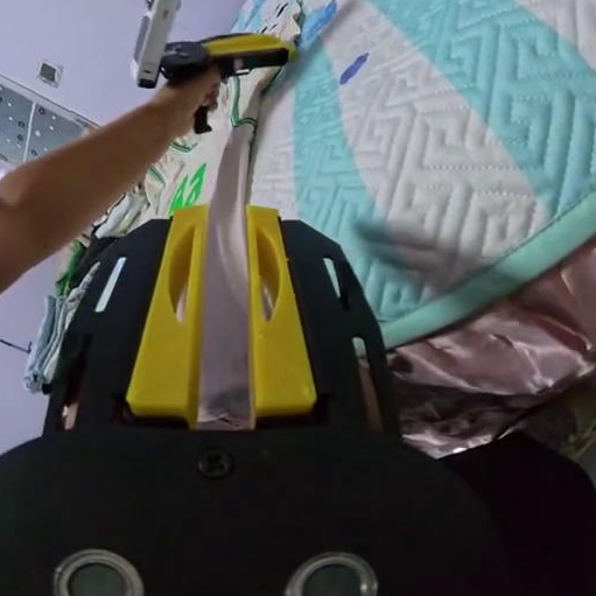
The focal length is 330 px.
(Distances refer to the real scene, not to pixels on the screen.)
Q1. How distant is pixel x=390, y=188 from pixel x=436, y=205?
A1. 2.9 cm.

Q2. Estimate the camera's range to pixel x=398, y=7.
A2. 21.7 cm.

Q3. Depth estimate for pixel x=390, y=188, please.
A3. 17.6 cm.

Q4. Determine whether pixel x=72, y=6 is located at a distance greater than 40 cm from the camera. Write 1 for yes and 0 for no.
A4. 1

